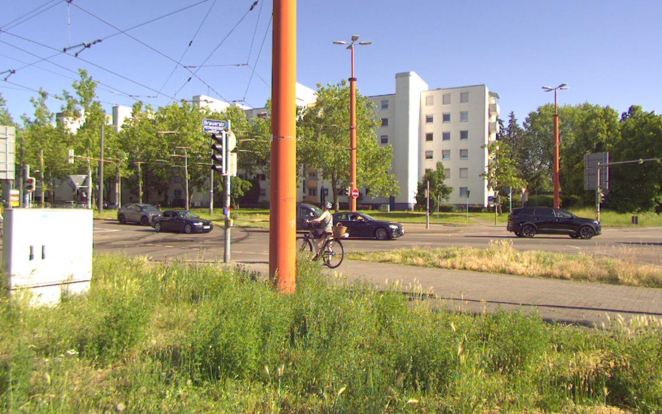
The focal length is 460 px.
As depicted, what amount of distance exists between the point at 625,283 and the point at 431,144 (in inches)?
2586

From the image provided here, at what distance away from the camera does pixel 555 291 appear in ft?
27.7

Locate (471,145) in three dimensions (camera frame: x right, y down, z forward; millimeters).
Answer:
(21183, -8870, 71013)

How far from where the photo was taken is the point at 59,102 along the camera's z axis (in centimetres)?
4204

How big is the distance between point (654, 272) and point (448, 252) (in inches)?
176

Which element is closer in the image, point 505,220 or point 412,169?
point 505,220

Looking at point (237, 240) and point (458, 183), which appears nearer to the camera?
point (237, 240)

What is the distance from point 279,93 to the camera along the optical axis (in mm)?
7554

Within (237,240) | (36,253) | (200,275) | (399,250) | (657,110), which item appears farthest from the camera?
(657,110)

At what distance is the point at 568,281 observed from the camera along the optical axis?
9.52m

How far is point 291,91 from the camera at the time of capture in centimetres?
770

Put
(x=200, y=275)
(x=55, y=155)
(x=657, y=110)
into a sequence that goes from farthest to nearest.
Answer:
(x=55, y=155)
(x=657, y=110)
(x=200, y=275)

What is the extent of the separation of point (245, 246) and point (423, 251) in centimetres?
685

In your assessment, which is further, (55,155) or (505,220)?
(55,155)

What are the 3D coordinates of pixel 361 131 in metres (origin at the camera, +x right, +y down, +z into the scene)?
(4.08, -9.90, 63.23)

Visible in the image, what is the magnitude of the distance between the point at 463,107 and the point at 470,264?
2523 inches

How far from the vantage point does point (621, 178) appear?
60.6 meters

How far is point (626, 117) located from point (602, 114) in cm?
356

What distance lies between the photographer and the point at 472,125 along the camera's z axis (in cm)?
7099

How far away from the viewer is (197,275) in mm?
7706

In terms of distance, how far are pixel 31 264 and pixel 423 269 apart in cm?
791

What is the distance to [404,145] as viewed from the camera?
7108 cm

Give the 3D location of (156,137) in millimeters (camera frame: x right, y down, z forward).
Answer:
(-23354, -8865, 60610)
